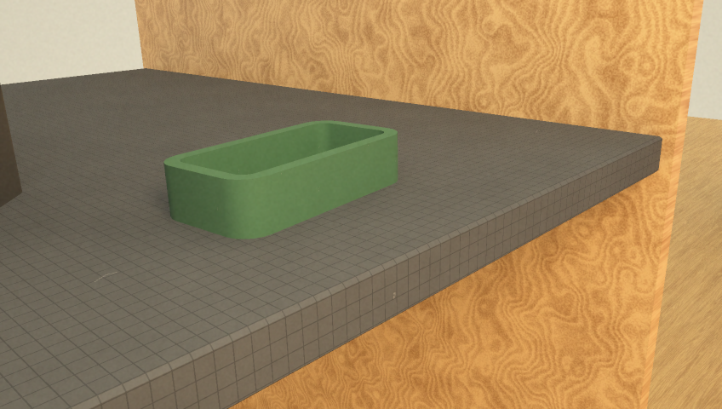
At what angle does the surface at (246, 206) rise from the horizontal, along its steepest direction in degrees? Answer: 90
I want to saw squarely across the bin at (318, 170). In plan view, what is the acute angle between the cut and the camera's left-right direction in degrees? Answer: 39
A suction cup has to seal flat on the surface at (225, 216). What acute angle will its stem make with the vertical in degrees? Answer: 90
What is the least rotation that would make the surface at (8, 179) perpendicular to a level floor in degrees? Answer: 0
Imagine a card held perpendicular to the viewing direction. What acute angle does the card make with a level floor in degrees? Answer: 71
